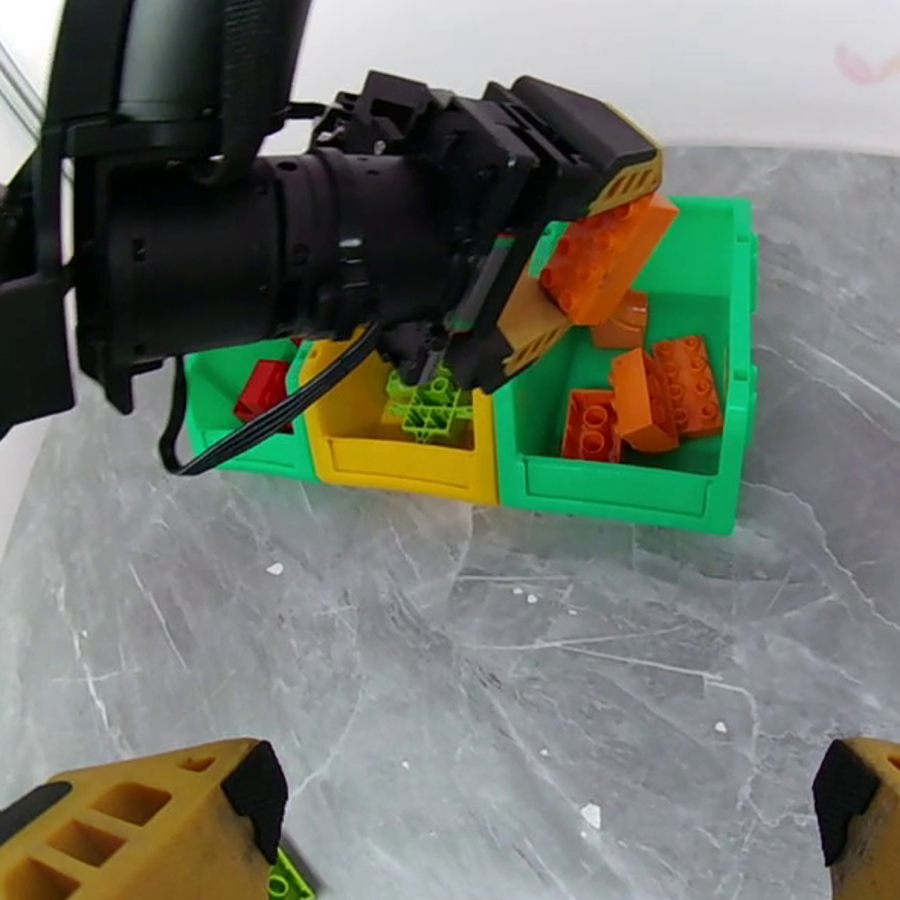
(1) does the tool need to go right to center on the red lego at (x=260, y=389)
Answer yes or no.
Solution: No.
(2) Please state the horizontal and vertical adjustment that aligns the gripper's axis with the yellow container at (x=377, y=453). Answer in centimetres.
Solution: The sideways and vertical offset from the gripper's axis to the yellow container at (x=377, y=453) is 9.5cm to the left and 7.0cm down.
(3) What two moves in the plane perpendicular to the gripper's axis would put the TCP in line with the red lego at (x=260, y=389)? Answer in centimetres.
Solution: In the end effector's frame, pointing the fingers straight at the red lego at (x=260, y=389) calls for a shift of 19.1cm to the left and 5.1cm down.
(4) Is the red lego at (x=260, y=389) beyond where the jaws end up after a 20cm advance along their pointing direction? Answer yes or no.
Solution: Yes.
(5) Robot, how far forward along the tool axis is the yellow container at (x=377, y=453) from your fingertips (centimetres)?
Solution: The yellow container at (x=377, y=453): 25.9cm.
